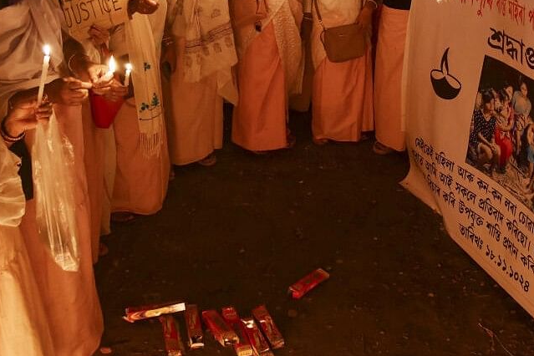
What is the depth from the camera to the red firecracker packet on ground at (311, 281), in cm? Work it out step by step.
Edges: (290, 296), (326, 270)
Actual span parallel to the image plane: about 23.4 cm
Span in pixels = sqrt((326 - 290)^2 + (296 - 270)^2) = 44 px
Focal length: about 770 px
Distance from the camera = focal length * actual span / span in pixels = 770 * 23.4 / 44 = 409.5 cm
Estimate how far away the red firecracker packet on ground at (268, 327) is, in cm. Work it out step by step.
Edges: (256, 306), (281, 348)
Actual span parallel to the image plane: about 23.3 cm
Span in pixels = sqrt((281 - 256)^2 + (348 - 306)^2) = 49 px
Distance from the camera = focal length * actual span / span in pixels = 770 * 23.3 / 49 = 366.1 cm
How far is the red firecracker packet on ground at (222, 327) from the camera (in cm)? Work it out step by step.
Edges: (205, 309), (231, 345)
Actual span parallel to the image plane: about 20.8 cm
Span in pixels = sqrt((231 - 205)^2 + (345 - 309)^2) = 44 px
Distance from the camera = focal length * actual span / span in pixels = 770 * 20.8 / 44 = 364.0 cm
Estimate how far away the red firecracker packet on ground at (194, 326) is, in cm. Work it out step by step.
Edges: (190, 304), (197, 348)
Actual span parallel to the image plane: about 21.4 cm
Span in pixels = sqrt((197 - 190)^2 + (348 - 304)^2) = 45 px
Distance from the camera = focal length * actual span / span in pixels = 770 * 21.4 / 45 = 366.2 cm
